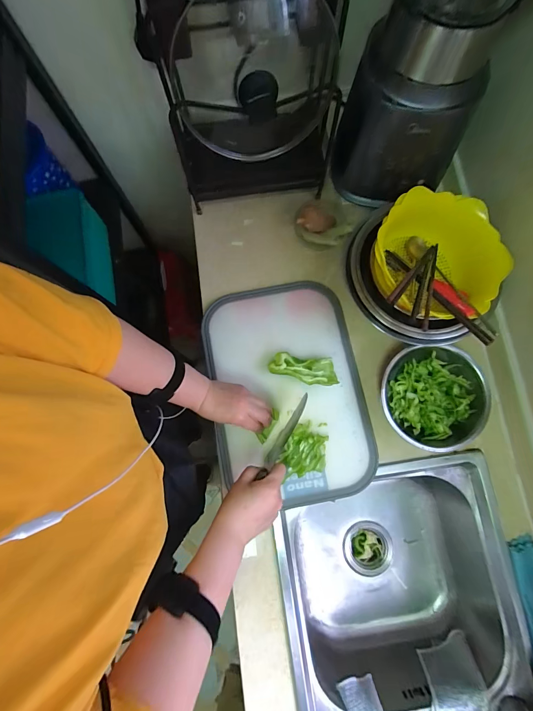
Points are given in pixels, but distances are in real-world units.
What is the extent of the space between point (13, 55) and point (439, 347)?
87.1 cm

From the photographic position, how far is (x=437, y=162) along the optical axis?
1.715ft

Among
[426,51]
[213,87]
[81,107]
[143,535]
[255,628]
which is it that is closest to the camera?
[143,535]

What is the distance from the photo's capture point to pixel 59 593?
0.22m

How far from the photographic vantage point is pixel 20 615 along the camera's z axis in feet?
0.65

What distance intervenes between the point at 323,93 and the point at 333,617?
0.96m

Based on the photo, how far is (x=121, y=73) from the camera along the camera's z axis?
641 millimetres

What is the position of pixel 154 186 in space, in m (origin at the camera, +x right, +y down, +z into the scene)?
(-0.310, -0.467, 0.896)

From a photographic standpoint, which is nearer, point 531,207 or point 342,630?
point 531,207

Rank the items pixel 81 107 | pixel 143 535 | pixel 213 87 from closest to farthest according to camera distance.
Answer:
pixel 143 535 → pixel 213 87 → pixel 81 107

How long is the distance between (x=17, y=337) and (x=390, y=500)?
77.5 centimetres

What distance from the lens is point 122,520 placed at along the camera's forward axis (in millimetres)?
318

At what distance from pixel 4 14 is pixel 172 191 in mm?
432

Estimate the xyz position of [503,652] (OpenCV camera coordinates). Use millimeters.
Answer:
(403, 506, 551)

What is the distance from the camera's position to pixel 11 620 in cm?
19.3

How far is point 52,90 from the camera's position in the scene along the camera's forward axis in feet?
2.07

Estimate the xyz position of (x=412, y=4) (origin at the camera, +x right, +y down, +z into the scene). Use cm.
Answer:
(18.2, -43.9, 40.5)

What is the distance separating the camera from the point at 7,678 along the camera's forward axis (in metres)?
0.18

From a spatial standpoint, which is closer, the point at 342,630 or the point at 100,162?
the point at 342,630

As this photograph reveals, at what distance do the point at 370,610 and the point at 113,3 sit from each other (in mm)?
1216

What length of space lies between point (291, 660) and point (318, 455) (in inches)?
12.94

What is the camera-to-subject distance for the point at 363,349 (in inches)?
25.45

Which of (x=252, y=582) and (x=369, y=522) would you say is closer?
(x=252, y=582)
